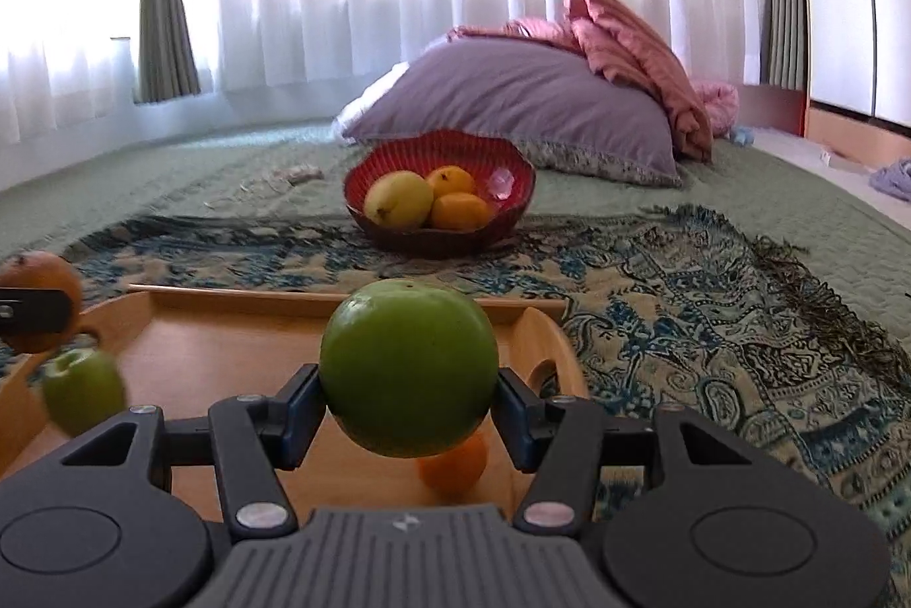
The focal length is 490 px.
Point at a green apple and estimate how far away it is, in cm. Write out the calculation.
Pixel: (408, 363)
Opposite edges: (319, 356), (496, 384)
Size in pixels = √((496 - 319)² + (384 - 356)²) = 179 px
True size ≈ 4.6 cm
Depth = focal length · true size / size in pixels = 490 · 4.6 / 179 = 12.6 cm
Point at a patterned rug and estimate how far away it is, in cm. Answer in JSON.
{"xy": [711, 310], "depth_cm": 34.9}
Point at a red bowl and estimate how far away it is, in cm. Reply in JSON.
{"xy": [497, 178], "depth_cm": 56.6}
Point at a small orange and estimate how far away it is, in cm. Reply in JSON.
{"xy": [457, 466], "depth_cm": 20.8}
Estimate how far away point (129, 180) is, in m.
1.008
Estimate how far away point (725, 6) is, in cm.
124.2
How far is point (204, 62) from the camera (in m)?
1.624
